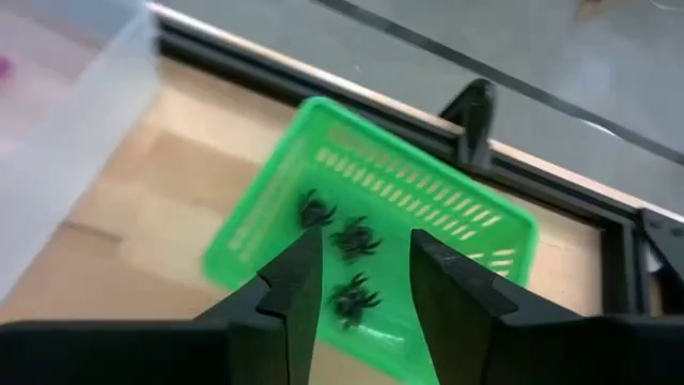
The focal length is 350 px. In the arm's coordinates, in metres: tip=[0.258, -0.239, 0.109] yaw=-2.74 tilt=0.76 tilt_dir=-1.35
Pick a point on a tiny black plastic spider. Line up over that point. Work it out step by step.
Tiny black plastic spider: at (353, 299)
Spot straight below the gripper: (324, 292)
Offset right in the picture ≈ 0.018 m
Offset up in the picture ≈ -0.004 m
Picture right, in the arm's axes = (cos(yaw), sin(yaw)) = (cos(-2.74), sin(-2.74)) = (-0.920, -0.391)
Picture up, in the arm's axes = (-sin(yaw), cos(yaw)) = (0.391, -0.920)
Move = offset right × picture right + offset up × picture up = 0.018 × (-0.920, -0.391) + (-0.004) × (0.391, -0.920) = (-0.018, -0.003) m
Goal = tip + move = (0.258, -0.239) + (-0.018, -0.003) = (0.240, -0.242) m
Distance to move = √((-0.018)² + (-0.003)²) = 0.018 m
Lined up before the move (within 0.02 m)? 0.018 < 0.02, so yes
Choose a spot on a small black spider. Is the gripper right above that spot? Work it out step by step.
Small black spider: at (314, 213)
Spot straight below the gripper: (324, 292)
Offset right in the picture ≈ -0.009 m
Offset up in the picture ≈ 0.048 m
Picture right, in the arm's axes = (cos(yaw), sin(yaw)) = (cos(-2.74), sin(-2.74)) = (-0.920, -0.391)
Picture up, in the arm's axes = (-sin(yaw), cos(yaw)) = (0.391, -0.920)
Move = offset right × picture right + offset up × picture up = -0.009 × (-0.920, -0.391) + 0.048 × (0.391, -0.920) = (0.027, -0.041) m
Goal = tip + move = (0.258, -0.239) + (0.027, -0.041) = (0.285, -0.280) m
Distance to move = √(0.027² + (-0.041)²) = 0.049 m
Lined up (within 0.02 m)? 0.049 ≥ 0.02, so no
